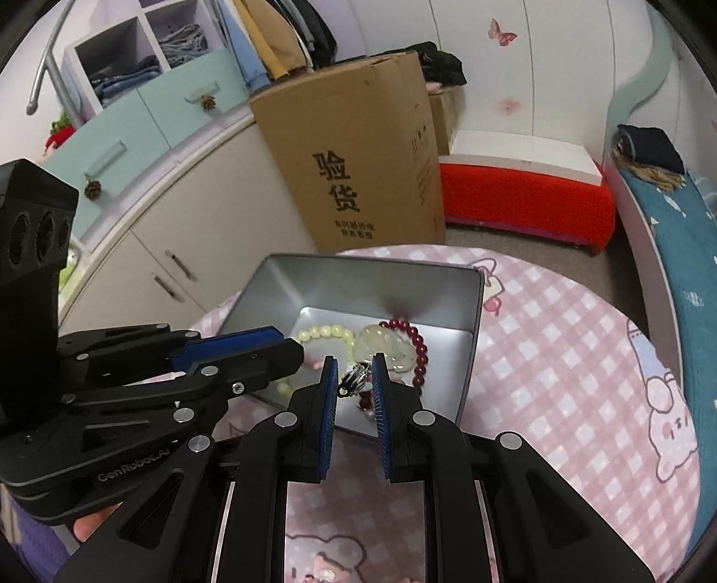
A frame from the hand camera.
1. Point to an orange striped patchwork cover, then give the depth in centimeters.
No orange striped patchwork cover in view.
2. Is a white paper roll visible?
No.
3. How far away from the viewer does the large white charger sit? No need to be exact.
No large white charger visible.
